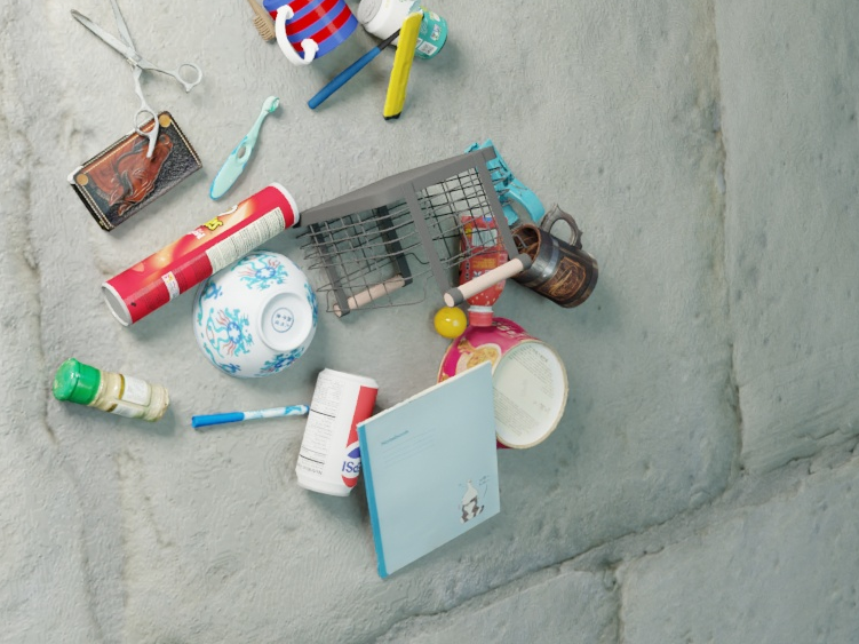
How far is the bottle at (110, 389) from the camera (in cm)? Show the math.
Edges: (54, 375), (166, 410)
Real span ≈ 11.7 cm
Apparent span = √((166 - 54)² + (410 - 375)²) = 117 px
Focal length ≈ 1050 px
Distance = focal length · real span / apparent span = 1050 · 11.7 / 117 = 105.0 cm
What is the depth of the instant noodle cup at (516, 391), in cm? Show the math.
Edges: (465, 331), (556, 427)
Real span ≈ 16.9 cm
Apparent span = √((556 - 465)² + (427 - 331)²) = 132 px
Distance = focal length · real span / apparent span = 1050 · 16.9 / 132 = 134.4 cm
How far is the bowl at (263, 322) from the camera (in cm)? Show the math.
Edges: (255, 251), (255, 378)
Real span ≈ 13.6 cm
Apparent span = 378 - 251 = 127 px
Distance = focal length · real span / apparent span = 1050 · 13.6 / 127 = 112.4 cm
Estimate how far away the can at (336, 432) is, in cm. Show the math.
Edges: (347, 372), (320, 493)
Real span ≈ 14.0 cm
Apparent span = √((347 - 320)² + (493 - 372)²) = 124 px
Distance = focal length · real span / apparent span = 1050 · 14.0 / 124 = 118.5 cm
